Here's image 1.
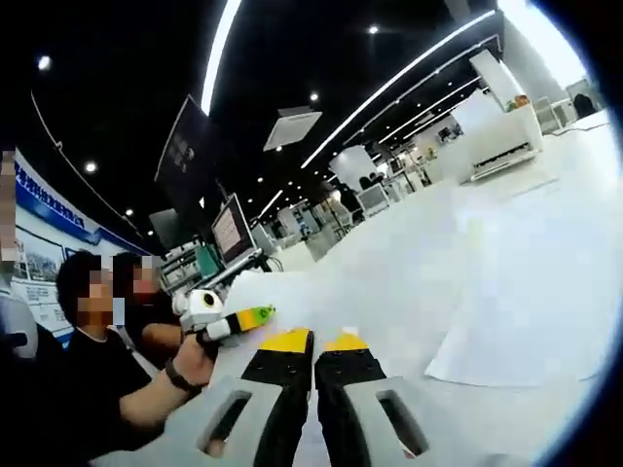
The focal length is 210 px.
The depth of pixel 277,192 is 518 cm.
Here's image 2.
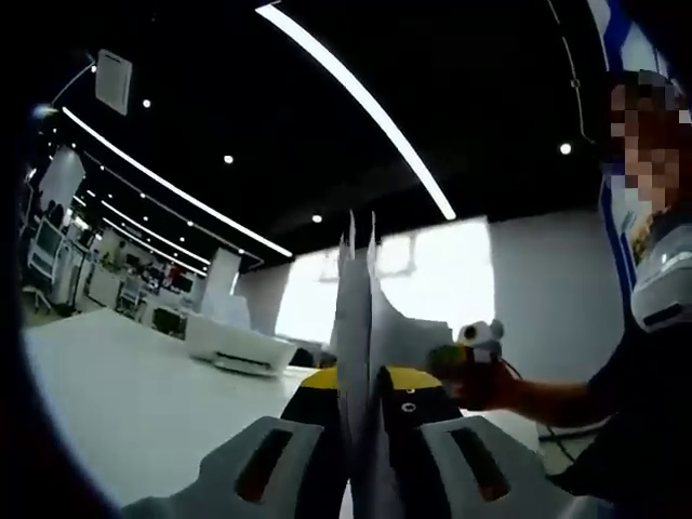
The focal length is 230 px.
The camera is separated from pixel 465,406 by 29 cm.
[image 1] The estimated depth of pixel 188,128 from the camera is 65 cm.
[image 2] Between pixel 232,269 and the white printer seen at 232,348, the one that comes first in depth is the white printer seen at 232,348.
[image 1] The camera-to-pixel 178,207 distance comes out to 94 cm.
